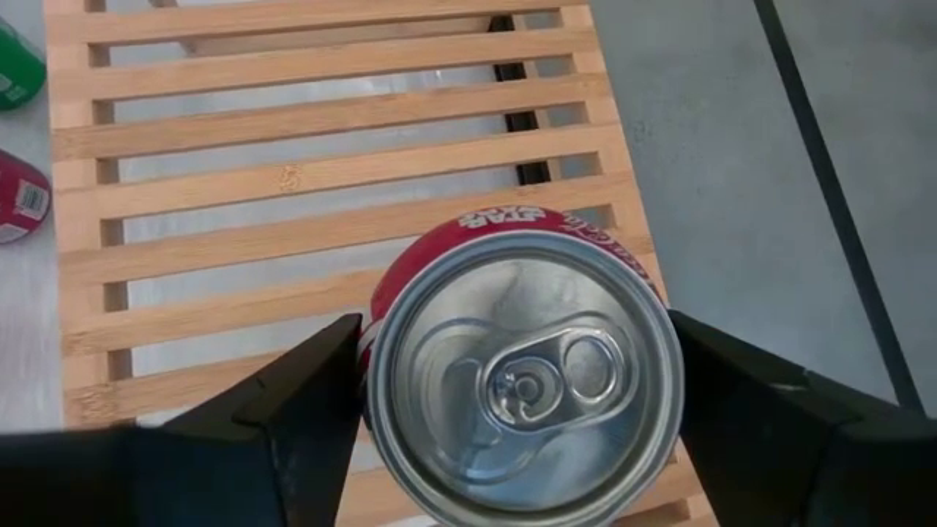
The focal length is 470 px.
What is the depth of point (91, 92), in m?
0.202
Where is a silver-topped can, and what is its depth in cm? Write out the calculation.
Position in the image: (521, 363)
Opposite edges: (365, 366), (681, 366)
Apparent size = 681 - 365 = 316 px
True size ≈ 5.7 cm
Depth = focal length · true size / apparent size = 470 · 5.7 / 316 = 8.5 cm
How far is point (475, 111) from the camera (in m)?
0.224
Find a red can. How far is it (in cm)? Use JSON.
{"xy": [24, 183], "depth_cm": 32.1}
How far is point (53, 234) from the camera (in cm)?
34.4
